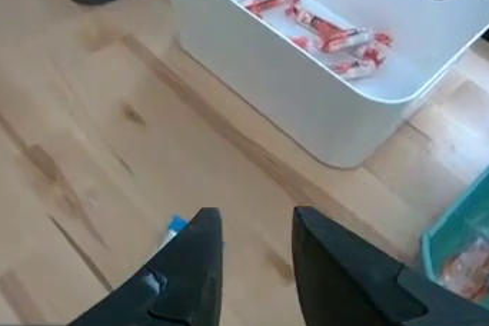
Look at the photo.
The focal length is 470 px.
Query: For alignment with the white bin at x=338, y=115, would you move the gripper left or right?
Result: Right
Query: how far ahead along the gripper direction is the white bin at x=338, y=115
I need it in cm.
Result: 15.9 cm
